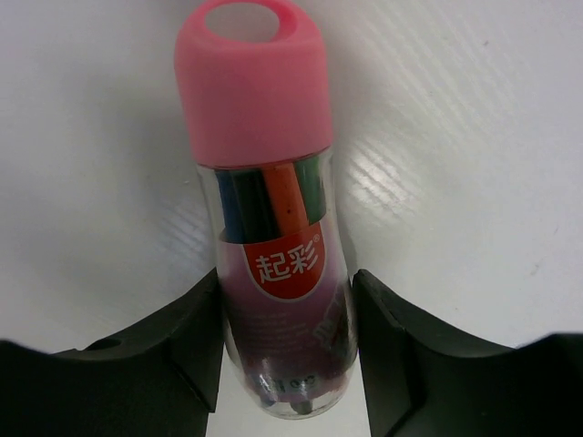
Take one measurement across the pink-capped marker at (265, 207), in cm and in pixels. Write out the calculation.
True span ≈ 3.9 cm
Edges: (210, 214), (332, 200)
Span in pixels = √((332 − 210)² + (214 − 200)²) = 123 px
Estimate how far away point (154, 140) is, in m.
0.126
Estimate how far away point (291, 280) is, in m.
0.107
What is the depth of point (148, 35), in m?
0.112
